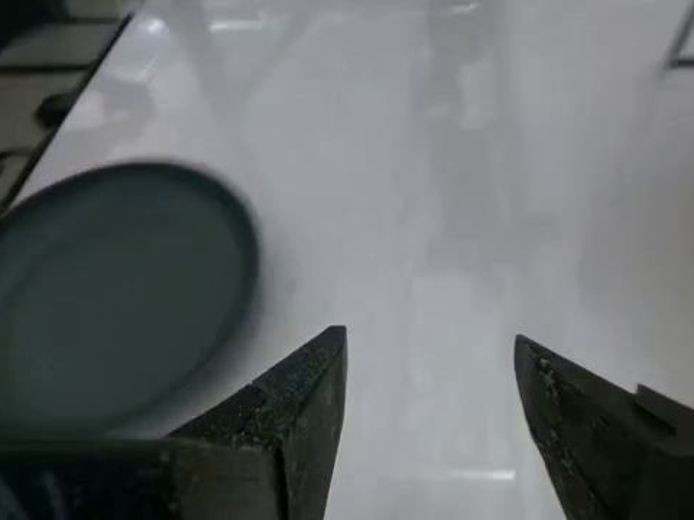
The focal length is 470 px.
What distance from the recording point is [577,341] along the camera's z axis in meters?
0.251

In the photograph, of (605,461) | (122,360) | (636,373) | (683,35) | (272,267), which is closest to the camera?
(605,461)

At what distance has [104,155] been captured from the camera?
0.389 meters

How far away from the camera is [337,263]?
0.302m

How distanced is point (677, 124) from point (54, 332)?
44.3 centimetres

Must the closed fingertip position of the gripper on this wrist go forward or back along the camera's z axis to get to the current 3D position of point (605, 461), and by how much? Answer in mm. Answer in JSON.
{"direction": "back", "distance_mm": 42}

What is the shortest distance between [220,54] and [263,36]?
4.5 centimetres

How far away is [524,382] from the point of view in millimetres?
96

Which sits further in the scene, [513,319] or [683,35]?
[683,35]

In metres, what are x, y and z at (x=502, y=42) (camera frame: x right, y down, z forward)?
(0.137, -0.191, 0.401)

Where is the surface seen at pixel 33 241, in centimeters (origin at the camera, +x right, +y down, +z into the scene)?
(-21.0, -1.2, 32.8)

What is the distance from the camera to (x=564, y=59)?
37.9cm

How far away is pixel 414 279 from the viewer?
288 mm

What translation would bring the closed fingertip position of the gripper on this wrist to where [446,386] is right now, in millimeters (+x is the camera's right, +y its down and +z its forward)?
(36, 49, 141)

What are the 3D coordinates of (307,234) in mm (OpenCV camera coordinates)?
(-26, -17, 318)

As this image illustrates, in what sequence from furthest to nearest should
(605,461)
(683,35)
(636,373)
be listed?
(683,35)
(636,373)
(605,461)

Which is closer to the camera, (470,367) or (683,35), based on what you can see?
(470,367)

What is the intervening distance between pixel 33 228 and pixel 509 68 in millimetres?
378

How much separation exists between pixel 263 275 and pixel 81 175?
0.145 metres

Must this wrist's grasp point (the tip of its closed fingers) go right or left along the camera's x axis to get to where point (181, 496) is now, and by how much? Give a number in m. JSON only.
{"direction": "left", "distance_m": 0.032}

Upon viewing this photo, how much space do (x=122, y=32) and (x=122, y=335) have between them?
359mm

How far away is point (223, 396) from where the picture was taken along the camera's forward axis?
266mm

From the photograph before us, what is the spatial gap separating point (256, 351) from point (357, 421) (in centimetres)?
7.3

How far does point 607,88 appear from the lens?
353mm

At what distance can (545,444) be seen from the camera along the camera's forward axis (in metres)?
0.086

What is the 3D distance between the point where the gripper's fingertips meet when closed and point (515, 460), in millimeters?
155

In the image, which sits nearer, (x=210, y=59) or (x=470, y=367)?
(x=470, y=367)
